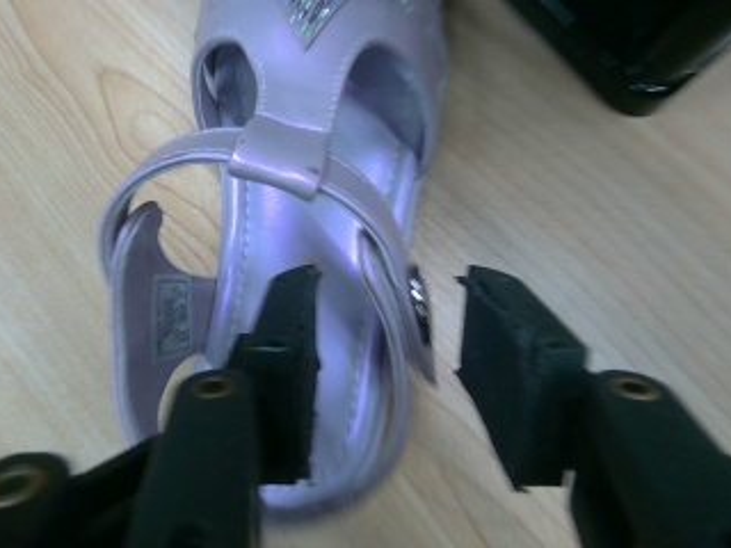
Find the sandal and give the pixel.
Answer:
(323,172)

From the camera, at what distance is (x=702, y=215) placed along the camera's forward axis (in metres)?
0.155

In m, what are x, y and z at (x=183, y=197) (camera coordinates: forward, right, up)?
(0.155, -0.057, 0.024)

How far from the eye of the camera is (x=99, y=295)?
0.150 metres

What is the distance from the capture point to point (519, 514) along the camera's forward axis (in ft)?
0.467

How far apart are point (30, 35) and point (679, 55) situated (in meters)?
0.199

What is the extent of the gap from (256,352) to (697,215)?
5.80 inches

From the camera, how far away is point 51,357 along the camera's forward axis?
14.7cm

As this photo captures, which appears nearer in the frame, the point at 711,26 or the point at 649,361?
the point at 711,26

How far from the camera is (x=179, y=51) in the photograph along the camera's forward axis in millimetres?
162

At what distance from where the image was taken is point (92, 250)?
0.152 m

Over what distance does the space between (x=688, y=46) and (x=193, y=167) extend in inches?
5.67

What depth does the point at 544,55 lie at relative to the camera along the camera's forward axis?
0.162 meters

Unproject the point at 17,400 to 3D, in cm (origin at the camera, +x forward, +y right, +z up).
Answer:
(14.5, -10.5, -3.8)

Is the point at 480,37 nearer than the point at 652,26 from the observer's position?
No

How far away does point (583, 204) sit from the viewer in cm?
15.5

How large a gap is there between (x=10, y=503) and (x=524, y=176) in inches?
5.79
